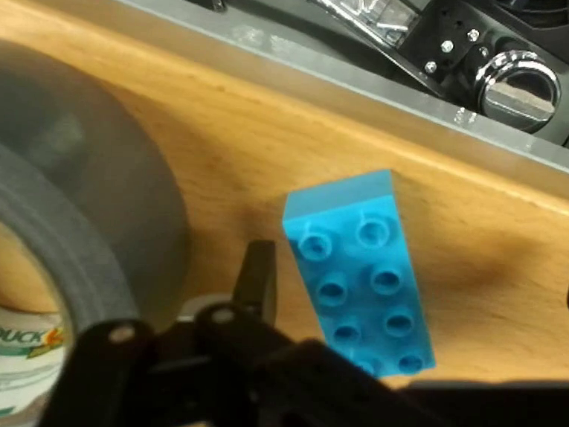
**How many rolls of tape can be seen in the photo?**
There is one roll of tape.

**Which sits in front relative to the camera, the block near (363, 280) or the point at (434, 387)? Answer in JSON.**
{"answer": "point at (434, 387)"}

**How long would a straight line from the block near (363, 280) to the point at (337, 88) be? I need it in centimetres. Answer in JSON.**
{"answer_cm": 6.8}

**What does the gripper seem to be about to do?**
It seems to be about to pick up the blue toy brick.

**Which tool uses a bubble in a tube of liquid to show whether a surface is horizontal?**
A spirit level

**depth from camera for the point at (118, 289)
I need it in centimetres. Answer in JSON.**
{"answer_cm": 13.3}

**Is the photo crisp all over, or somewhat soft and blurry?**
Somewhat soft and blurry

